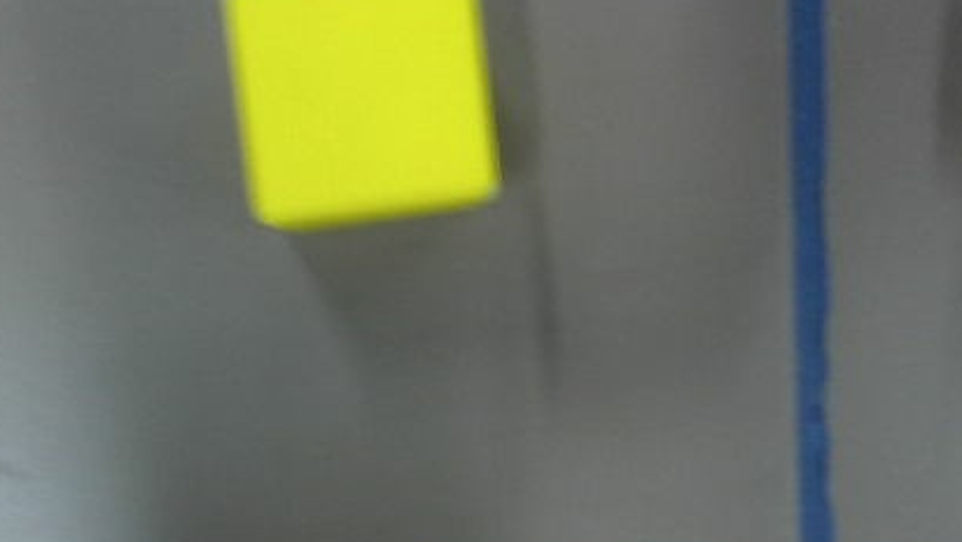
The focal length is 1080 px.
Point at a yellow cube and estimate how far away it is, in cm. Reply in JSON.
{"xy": [360, 64], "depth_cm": 21.8}
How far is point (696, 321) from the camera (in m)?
0.28
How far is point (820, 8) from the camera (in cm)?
27.6
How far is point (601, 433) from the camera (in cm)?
28.3
